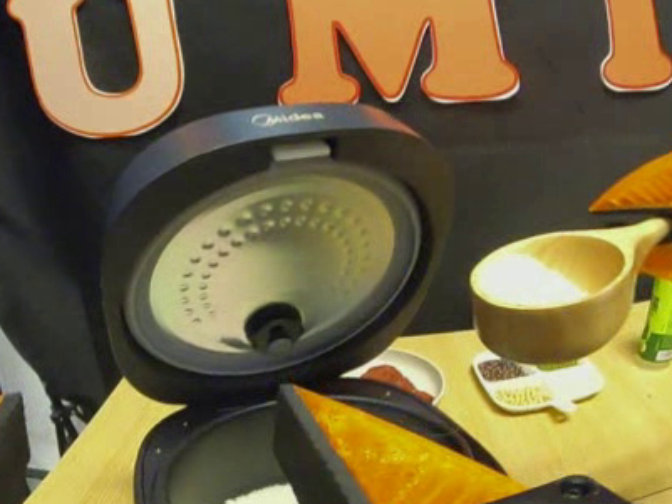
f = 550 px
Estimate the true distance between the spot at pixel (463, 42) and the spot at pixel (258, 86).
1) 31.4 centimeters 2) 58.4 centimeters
1
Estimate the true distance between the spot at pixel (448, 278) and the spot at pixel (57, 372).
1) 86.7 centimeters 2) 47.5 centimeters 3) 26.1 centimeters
1
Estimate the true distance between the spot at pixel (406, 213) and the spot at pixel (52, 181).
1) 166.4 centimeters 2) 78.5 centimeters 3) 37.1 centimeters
2
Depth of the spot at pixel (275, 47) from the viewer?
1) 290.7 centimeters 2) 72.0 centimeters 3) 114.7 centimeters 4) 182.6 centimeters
2
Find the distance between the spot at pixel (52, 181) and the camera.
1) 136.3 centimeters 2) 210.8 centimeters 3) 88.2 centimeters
3
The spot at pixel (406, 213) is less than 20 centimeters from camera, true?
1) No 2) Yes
1
